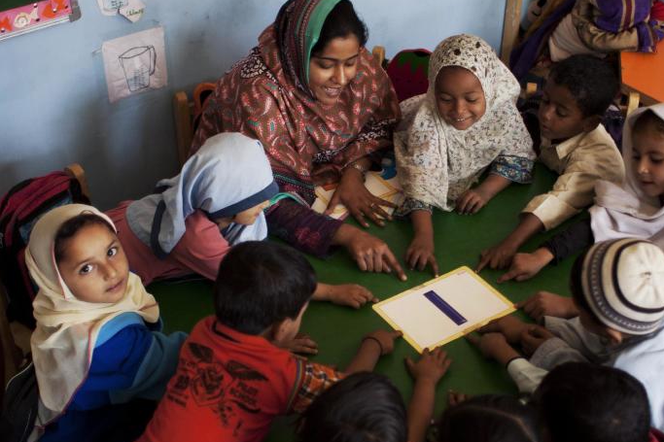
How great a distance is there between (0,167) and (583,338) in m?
1.76

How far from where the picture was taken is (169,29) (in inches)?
100

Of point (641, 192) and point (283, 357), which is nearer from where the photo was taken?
point (283, 357)

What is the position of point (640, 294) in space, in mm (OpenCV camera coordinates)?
(592, 142, 1428)

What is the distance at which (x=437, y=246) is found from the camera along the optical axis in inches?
80.8

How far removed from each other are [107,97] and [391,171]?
946mm

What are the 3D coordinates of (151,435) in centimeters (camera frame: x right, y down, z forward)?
(-34, 41, 144)

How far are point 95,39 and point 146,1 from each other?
0.66 feet

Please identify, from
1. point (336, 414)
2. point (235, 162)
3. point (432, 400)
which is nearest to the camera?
point (336, 414)

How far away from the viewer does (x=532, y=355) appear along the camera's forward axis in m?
1.66

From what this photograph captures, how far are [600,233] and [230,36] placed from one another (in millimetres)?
1467

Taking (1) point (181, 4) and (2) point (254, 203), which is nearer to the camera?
(2) point (254, 203)

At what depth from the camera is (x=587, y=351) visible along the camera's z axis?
1.65m

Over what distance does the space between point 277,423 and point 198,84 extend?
4.98 ft

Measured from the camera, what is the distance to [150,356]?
1595 mm

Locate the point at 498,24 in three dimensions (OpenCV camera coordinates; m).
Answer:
(0.83, -0.98, 3.79)

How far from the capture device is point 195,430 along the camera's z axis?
1385 millimetres

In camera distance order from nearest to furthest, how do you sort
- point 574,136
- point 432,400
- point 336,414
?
point 336,414
point 432,400
point 574,136

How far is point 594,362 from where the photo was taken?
5.20 feet

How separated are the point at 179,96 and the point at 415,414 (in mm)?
1450

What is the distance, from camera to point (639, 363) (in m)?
1.46

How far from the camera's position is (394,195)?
7.51 ft
